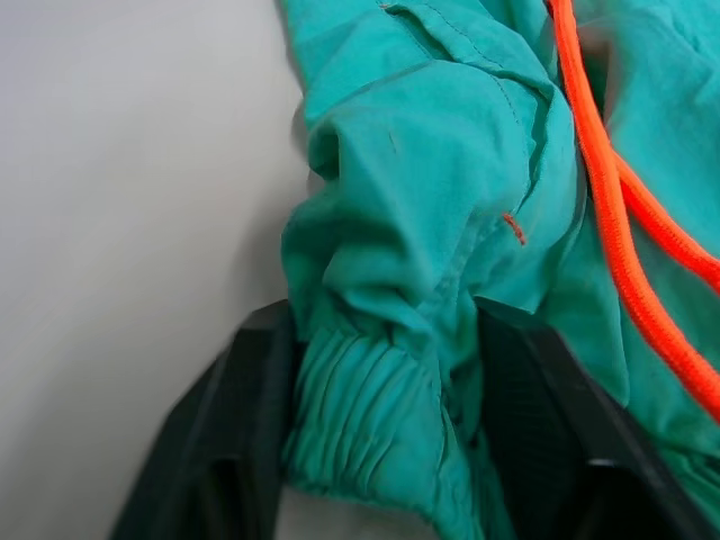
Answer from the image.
1. What distance is the point at column 163, row 336 from the camera at? Use a full sentence.
The camera sees the point at column 163, row 336 at a depth of 0.087 metres.
2. Check which of the point at column 503, row 473 and the point at column 582, row 308 is farther from the camera. Use a full sentence.
Of the point at column 503, row 473 and the point at column 582, row 308, the one sitting further away is the point at column 582, row 308.
3. Please report how much more distance separates the camera from the point at column 469, row 27 than from the point at column 690, row 321. Use a full sentence.
Relative to the camera, the point at column 469, row 27 is deeper than the point at column 690, row 321 by 0.025 metres.
4. How long would a straight line from the point at column 503, row 473 to the point at column 577, row 87 be? Use a full sentence.
A straight line from the point at column 503, row 473 to the point at column 577, row 87 would be 0.095 metres long.
